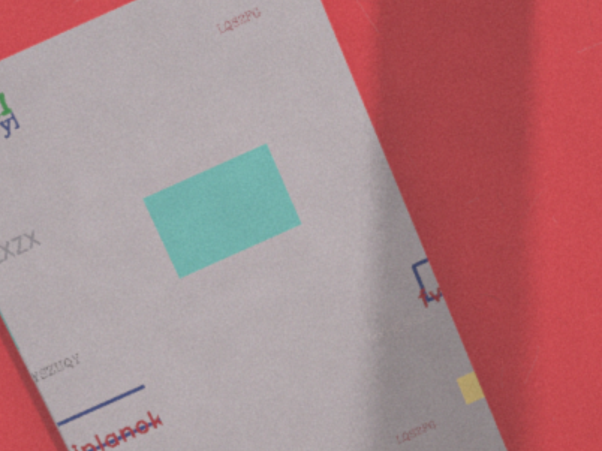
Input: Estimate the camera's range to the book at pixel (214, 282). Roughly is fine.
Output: around 31 cm
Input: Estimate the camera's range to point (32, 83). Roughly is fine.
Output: around 29 cm
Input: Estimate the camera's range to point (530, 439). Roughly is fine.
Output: around 34 cm
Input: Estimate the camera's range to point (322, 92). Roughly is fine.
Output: around 31 cm
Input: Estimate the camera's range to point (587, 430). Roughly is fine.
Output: around 34 cm
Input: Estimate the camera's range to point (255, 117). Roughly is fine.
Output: around 30 cm
